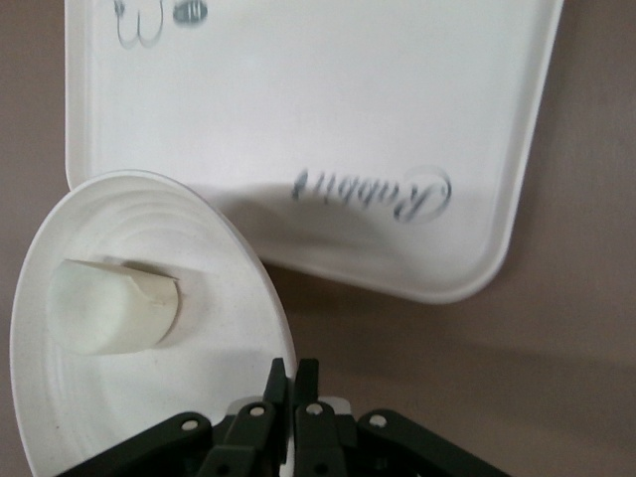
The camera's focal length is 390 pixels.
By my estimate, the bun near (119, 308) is 7 inches from the camera.
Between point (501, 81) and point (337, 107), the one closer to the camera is point (501, 81).
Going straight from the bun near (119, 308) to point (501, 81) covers 8 inches.
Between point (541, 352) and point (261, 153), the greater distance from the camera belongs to point (261, 153).
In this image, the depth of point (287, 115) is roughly 8 inches.
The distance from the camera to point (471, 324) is 7 inches.
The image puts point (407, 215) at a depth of 8 inches.
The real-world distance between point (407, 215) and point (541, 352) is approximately 4 inches.
